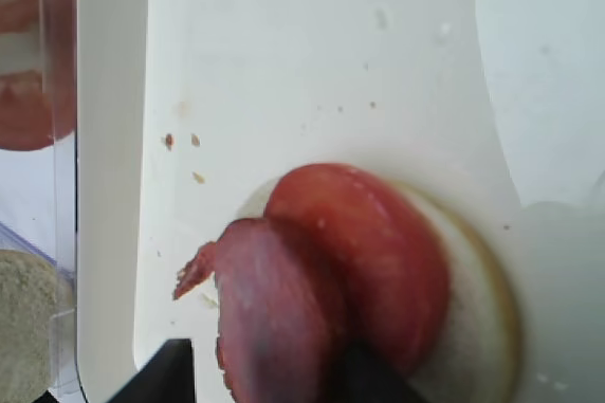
The tomato slices — how far ahead of the fingertips along the approach axis? Answer in millimetres. Roughly is fine. Format: JSON
Answer: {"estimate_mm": 9}
Depth to the meat patty, please. Answer in millimetres. Roughly is fine. Format: JSON
Answer: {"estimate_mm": 119}
Does the tomato slices appear on the right-hand side relative to the gripper? Format: JSON
Answer: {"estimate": true}
Could you tell me how far to the left or right the meat patty is from the fingers? Answer in millimetres. Roughly is fine. Format: JSON Positive means right.
Answer: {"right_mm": 1}
Robot, how far up or down in your own frame do you need to shift to line up with the meat patty? Answer in millimetres. Roughly is fine. Format: JSON Positive means up.
Answer: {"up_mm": 11}
